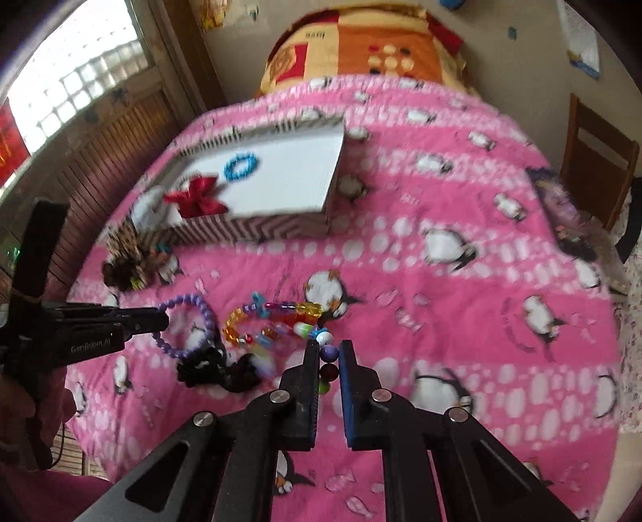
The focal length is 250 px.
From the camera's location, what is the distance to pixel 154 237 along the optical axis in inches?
10.20

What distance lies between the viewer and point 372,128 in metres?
0.335

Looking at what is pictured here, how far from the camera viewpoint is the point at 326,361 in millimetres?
119

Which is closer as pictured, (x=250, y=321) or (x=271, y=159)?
(x=250, y=321)

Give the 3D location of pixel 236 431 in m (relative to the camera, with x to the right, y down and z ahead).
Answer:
(-0.026, 0.044, 0.061)

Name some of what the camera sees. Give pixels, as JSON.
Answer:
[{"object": "wooden chair", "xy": [598, 169]}, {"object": "orange quilt", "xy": [361, 48]}]

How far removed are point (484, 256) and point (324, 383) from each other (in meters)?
0.182

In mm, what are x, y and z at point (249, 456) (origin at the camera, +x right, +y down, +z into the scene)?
(-18, 42, 48)

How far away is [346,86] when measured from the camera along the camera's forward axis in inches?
15.51

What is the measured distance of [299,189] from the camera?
10.91 inches

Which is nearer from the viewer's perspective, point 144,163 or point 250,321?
point 250,321

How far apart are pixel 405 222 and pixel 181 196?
285 mm

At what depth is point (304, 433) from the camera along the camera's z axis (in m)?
0.062

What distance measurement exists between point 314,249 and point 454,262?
0.417 ft

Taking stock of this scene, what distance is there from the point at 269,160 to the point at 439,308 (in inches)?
12.09

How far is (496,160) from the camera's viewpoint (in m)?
0.255

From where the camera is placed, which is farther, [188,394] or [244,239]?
[244,239]

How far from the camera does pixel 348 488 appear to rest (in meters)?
0.120
